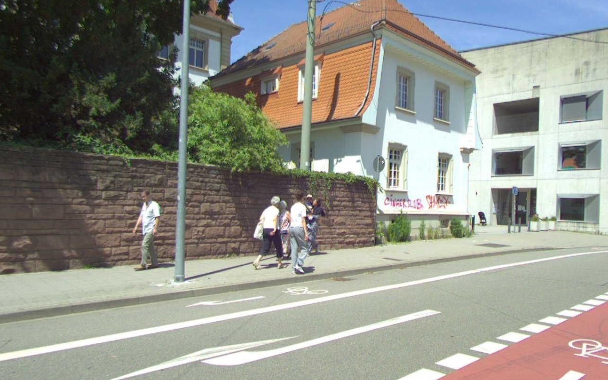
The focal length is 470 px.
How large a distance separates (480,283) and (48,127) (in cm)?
1047

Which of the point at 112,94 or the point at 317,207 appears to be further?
the point at 317,207

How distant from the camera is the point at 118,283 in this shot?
27.3ft

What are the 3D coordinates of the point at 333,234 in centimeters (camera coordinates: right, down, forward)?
(95, 140, 1521)

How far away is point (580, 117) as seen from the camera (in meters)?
33.1

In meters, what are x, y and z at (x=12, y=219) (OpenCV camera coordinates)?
(-5.53, 0.54, 8.87)

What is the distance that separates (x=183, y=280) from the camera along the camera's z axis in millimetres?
8790

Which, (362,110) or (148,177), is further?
(362,110)

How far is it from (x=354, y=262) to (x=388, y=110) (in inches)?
328

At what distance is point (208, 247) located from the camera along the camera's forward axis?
39.1 ft

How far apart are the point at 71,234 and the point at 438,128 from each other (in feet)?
53.9

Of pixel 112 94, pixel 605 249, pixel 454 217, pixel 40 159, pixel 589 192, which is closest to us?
pixel 40 159

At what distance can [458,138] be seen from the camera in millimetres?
22713

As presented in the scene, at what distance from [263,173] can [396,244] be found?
21.6ft

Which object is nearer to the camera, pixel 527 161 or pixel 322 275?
pixel 322 275

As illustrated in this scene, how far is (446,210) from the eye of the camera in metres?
21.7

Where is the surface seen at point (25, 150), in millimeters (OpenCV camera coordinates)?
(-5372, -731, 9038)

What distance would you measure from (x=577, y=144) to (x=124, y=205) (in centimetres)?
3702

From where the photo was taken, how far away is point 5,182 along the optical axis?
28.8ft

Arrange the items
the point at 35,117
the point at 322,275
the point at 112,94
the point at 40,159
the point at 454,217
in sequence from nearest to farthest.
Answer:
1. the point at 40,159
2. the point at 322,275
3. the point at 112,94
4. the point at 35,117
5. the point at 454,217

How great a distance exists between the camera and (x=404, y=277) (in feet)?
34.4

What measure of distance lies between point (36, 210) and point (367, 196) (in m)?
10.4

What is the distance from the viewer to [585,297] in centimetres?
818
